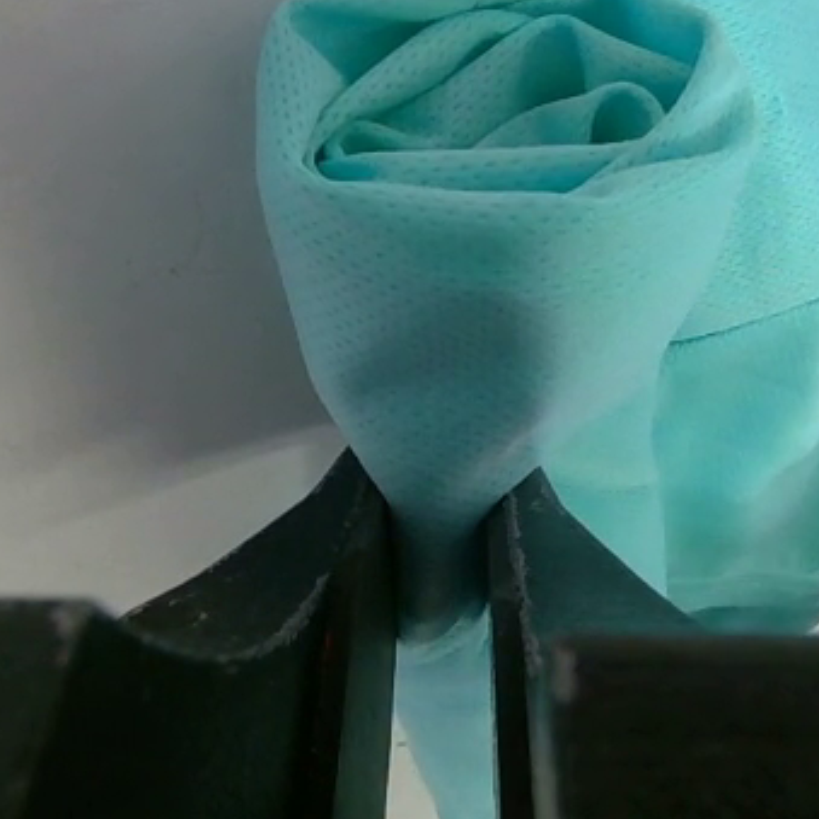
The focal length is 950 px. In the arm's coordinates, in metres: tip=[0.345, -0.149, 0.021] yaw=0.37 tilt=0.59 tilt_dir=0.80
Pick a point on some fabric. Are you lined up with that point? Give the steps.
Fabric: pixel (668, 187)
Where the gripper would land: (414, 397)
Gap right in the picture ~ 0.020 m
Gap up in the picture ~ 0.049 m
Picture right, in the arm's axes = (cos(yaw), sin(yaw)) = (cos(0.37), sin(0.37)) = (0.932, 0.362)
Picture up, in the arm's axes = (-sin(yaw), cos(yaw)) = (-0.362, 0.932)
Move = gap right * picture right + gap up * picture up = 0.020 * (0.932, 0.362) + 0.049 * (-0.362, 0.932) = (0.001, 0.053) m
Goal = tip + move = (0.345, -0.149) + (0.001, 0.053) = (0.346, -0.096) m
Distance to move = sqrt(0.001**2 + 0.053**2) = 0.053 m
Lined up (within 0.02 m)? 0.053 >= 0.02, so no
